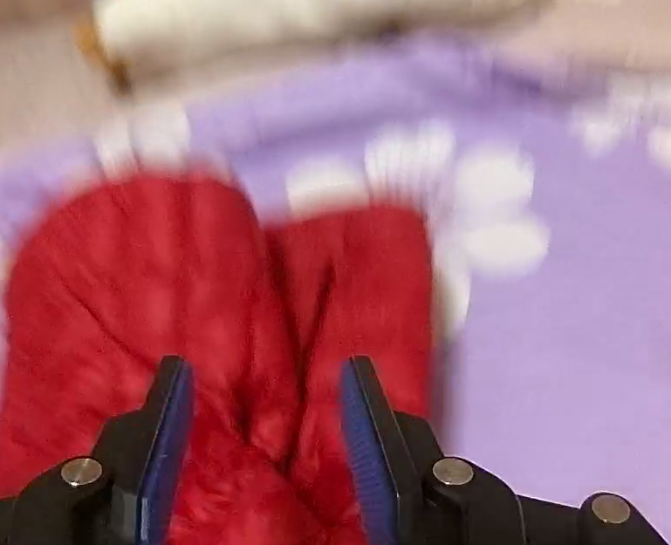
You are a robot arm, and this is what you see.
Input: which is deeper the spot at pixel (603, 253) or the spot at pixel (264, 331)
Output: The spot at pixel (603, 253)
Input: Say how far the spot at pixel (608, 85) is from the spot at pixel (200, 272). (Unit: metres)
Output: ~0.424m
Input: Along the viewing direction, how far away is the spot at pixel (647, 487)? (Unit: metres)
Output: ~0.227m
Input: What distance separates the spot at pixel (200, 272) from the camera? (Unit: metres)
Output: ~0.265m
Input: Seen from the camera, which is farther off, the spot at pixel (661, 408) or the spot at pixel (608, 85)?
Output: The spot at pixel (608, 85)
Input: What's the range from the camera to the spot at pixel (54, 484)? (Unit: metres)
Output: ~0.072m
Input: Based on this photo, what's the distance between the spot at pixel (603, 253) and the spot at pixel (647, 487)? (Unit: metres)
Output: ~0.172m
